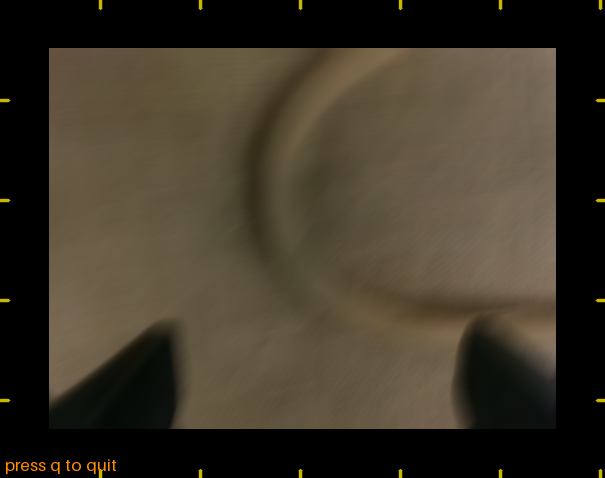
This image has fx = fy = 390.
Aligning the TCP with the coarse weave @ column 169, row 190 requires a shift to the left.
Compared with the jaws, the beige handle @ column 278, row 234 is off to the left.
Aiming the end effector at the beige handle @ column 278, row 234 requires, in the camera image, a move up.
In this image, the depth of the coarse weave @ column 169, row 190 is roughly 6.2 in.
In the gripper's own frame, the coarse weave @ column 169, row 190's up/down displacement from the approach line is 1.3 in up.
